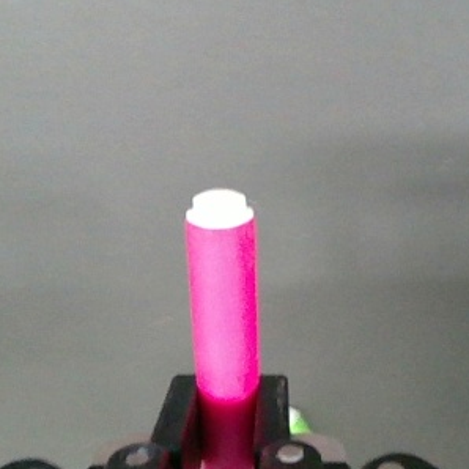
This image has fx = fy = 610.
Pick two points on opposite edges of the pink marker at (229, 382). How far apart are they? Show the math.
Real size: about 1.5 cm
Opposite edges: (197, 385), (258, 381)
Size in pixels = sqrt((258 - 197)^2 + (385 - 381)^2) = 61 px
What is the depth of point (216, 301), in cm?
13.7
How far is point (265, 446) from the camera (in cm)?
12.5
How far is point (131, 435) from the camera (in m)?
0.352
